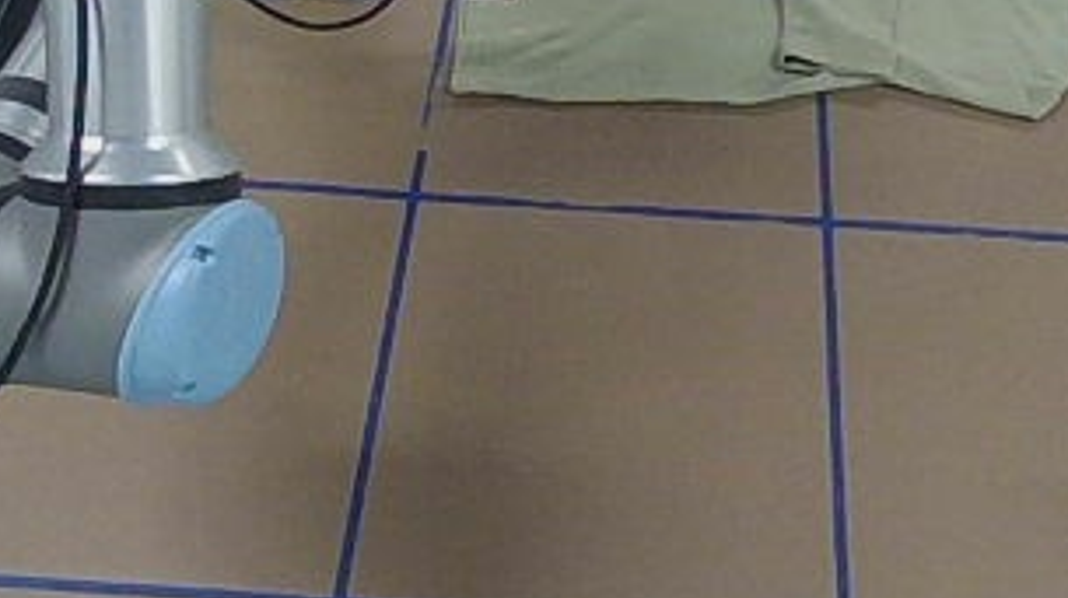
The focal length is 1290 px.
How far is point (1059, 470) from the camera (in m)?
1.09
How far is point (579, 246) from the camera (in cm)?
122.0
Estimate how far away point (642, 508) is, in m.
1.07
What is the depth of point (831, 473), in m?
1.09
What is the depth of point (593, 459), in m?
1.09
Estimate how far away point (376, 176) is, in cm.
126.8
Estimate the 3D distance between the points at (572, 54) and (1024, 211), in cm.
48.0
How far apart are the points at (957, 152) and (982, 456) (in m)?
0.34
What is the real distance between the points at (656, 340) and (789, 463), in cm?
16.1
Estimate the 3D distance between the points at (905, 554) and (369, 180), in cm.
60.6
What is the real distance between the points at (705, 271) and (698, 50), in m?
0.28
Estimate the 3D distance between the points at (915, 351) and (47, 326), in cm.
75.1
